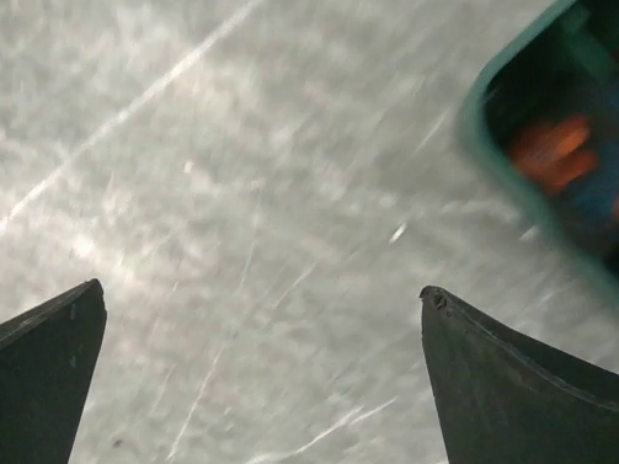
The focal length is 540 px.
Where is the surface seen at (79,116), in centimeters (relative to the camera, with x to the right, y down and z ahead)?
(-14.1, -7.1, 31.8)

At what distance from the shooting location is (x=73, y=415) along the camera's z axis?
0.125m

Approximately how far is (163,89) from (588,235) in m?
0.237

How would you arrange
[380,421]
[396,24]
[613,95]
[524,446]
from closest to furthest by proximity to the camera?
[524,446] < [613,95] < [396,24] < [380,421]

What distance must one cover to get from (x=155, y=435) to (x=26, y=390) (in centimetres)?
26.1

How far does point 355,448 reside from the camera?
13.00 inches

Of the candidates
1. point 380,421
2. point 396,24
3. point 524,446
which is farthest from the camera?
point 380,421

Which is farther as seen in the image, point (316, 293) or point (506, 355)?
point (316, 293)

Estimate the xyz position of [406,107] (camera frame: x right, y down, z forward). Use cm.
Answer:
(5.4, -7.0, 30.5)

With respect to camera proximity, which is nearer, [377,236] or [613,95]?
[613,95]

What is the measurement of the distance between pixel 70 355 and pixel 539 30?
215 millimetres

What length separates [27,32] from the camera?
1.031 ft

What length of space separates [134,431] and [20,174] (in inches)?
7.08

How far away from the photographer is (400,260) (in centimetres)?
31.5

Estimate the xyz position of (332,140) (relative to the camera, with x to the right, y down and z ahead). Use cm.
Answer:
(1.3, -5.3, 31.0)

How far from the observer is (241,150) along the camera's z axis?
1.031 feet

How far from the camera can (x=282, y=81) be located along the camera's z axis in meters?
0.308

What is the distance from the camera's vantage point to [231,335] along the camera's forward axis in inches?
12.89

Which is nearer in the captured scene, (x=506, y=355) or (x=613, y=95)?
(x=506, y=355)

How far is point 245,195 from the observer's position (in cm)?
31.7

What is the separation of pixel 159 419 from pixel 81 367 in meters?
0.229

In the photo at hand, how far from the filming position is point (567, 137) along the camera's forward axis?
231 mm

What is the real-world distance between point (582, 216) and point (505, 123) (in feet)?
0.169
